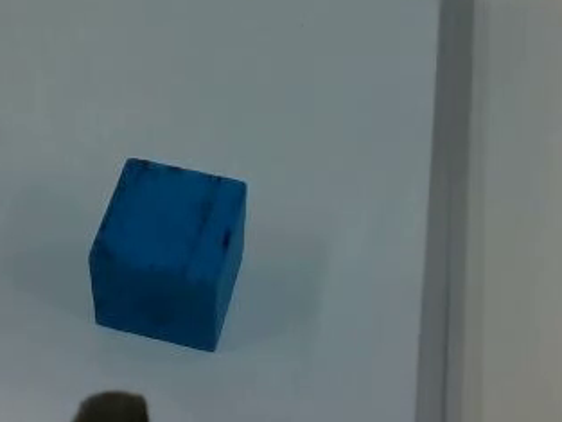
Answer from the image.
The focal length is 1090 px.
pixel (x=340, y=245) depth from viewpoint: 46 centimeters.
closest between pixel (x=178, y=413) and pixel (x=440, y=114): Pixel (x=178, y=413).
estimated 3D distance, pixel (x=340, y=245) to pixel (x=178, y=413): 10 centimeters.
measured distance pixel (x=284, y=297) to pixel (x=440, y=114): 13 centimeters.
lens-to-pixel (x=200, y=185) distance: 41 centimeters.
